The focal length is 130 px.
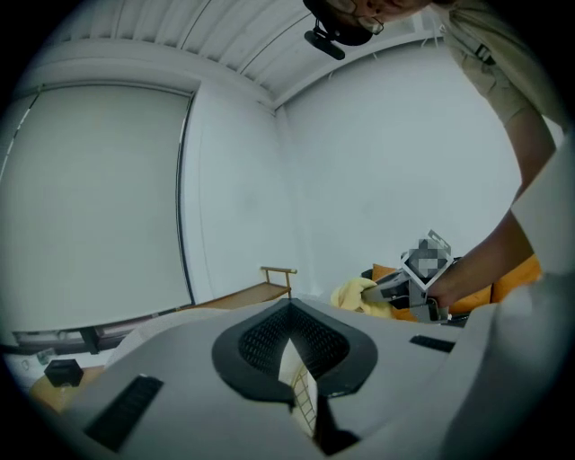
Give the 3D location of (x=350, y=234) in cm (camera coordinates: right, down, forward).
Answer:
(56.5, 5.4, 113.6)

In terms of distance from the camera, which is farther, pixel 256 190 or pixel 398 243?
pixel 256 190

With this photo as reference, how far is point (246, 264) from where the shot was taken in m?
1.010

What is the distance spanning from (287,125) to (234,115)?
2.221 feet

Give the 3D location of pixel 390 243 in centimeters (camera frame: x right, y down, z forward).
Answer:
(82.6, 12.1, 92.9)

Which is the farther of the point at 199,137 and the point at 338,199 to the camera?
the point at 338,199

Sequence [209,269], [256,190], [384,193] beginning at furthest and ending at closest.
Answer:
[256,190] > [384,193] > [209,269]

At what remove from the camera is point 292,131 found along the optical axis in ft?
4.763

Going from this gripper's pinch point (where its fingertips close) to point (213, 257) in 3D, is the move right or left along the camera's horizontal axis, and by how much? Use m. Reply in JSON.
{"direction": "left", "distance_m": 0.506}

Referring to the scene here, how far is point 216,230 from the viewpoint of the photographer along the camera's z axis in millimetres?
885

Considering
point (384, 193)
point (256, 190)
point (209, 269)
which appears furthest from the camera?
point (256, 190)

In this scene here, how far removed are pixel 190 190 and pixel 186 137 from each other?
48.4cm

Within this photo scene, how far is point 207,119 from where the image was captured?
0.881m

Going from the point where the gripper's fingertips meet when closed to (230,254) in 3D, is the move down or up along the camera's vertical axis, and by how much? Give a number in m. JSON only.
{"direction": "down", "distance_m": 0.134}

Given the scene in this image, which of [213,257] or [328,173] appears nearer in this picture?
[213,257]

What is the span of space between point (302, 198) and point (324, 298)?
107.5cm

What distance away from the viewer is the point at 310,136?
1310 millimetres

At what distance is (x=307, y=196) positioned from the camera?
1380 millimetres

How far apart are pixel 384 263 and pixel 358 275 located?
0.252 meters

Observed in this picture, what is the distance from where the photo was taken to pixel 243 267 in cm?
99.1

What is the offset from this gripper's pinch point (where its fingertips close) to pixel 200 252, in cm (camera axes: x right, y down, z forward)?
(-56.2, 9.5, 66.8)

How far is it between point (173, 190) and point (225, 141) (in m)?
0.601

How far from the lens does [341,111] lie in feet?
3.454

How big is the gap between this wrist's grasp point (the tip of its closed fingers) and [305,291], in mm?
1439

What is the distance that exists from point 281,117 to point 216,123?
0.946 metres

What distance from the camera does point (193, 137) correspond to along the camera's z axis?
2.612ft

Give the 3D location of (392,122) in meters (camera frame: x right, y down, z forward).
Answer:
(0.887, -0.900, 0.792)
